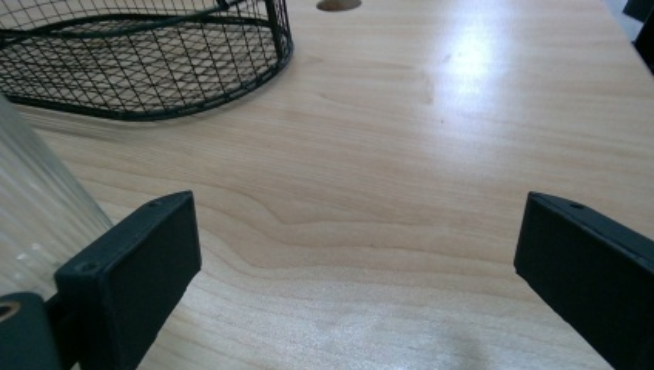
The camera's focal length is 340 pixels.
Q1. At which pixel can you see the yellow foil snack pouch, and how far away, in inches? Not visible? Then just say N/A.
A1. N/A

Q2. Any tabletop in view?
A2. yes

